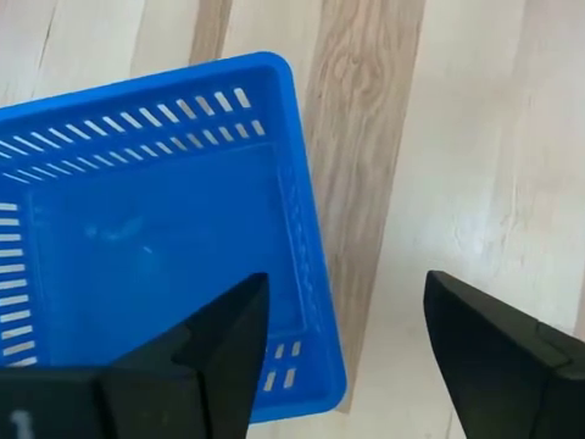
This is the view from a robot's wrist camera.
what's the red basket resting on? it's blue, not red, and it's on a wooden surface.
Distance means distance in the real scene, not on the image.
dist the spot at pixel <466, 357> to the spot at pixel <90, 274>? 17.0 cm
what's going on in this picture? a plastic basket with slotted sides sits on a light wooden surface, with two dark gripper fingers reaching in from the bottom of the view.
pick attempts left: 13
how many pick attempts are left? 13 pick attempts
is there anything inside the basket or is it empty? the basket looks empty.
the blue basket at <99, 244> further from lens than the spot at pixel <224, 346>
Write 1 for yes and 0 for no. 1
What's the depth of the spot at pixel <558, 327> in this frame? 16.1 cm
